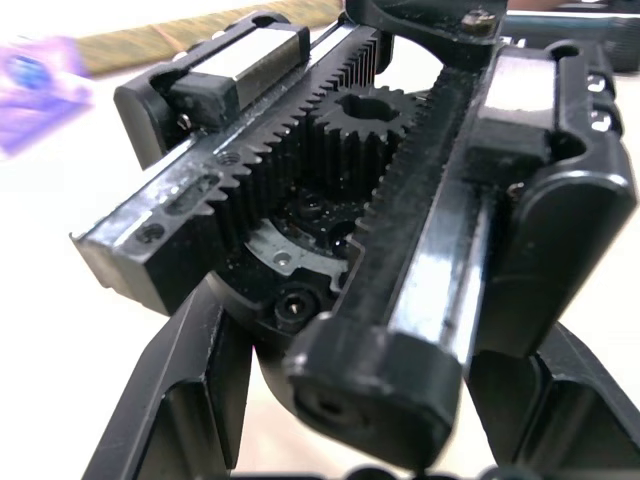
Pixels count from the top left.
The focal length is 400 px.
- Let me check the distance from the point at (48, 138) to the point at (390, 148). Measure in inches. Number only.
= 14
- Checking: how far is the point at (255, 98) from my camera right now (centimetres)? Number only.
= 6
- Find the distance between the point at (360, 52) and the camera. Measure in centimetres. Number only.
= 8
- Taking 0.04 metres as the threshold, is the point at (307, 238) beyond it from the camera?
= yes
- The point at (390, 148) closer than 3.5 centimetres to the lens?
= no
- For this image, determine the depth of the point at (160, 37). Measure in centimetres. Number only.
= 46
